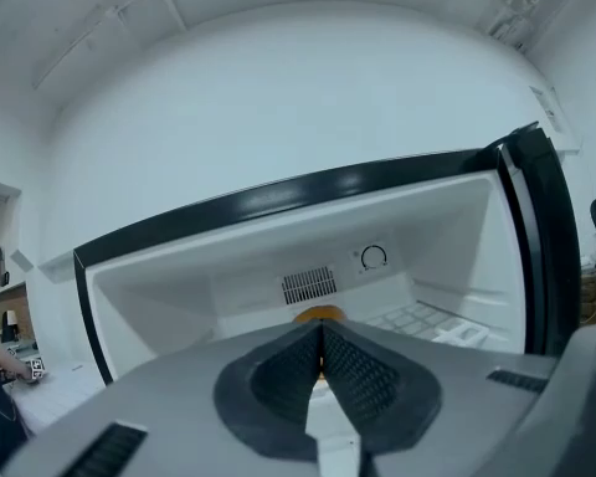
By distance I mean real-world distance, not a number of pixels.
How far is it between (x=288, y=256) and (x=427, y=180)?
9.61 inches

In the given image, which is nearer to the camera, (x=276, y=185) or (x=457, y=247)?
(x=276, y=185)

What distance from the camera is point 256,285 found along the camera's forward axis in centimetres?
31.4

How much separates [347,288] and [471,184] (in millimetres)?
244

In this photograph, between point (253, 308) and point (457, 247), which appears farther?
point (253, 308)

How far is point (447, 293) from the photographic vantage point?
203 millimetres

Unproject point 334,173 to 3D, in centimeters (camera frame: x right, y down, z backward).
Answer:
(2.2, -4.0, -11.0)

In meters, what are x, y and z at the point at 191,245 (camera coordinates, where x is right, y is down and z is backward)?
(-0.066, 0.005, -0.111)

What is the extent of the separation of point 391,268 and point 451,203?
0.652 feet

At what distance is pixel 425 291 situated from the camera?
0.843 feet

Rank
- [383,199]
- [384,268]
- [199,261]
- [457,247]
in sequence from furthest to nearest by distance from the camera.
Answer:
1. [384,268]
2. [457,247]
3. [199,261]
4. [383,199]

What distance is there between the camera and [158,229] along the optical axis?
11.2 centimetres

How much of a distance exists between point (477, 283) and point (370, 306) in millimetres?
181

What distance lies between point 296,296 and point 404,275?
19.5 cm

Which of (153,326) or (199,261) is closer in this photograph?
(199,261)

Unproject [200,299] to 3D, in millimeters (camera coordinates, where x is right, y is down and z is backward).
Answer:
(-155, 98, -279)

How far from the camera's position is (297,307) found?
0.308 metres

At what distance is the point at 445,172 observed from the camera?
0.107 meters

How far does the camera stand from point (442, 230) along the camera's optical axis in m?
0.189

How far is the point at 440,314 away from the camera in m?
0.211

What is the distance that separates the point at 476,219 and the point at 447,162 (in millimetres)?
76

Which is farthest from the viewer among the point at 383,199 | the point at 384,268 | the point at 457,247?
the point at 384,268

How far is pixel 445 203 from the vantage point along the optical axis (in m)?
0.133
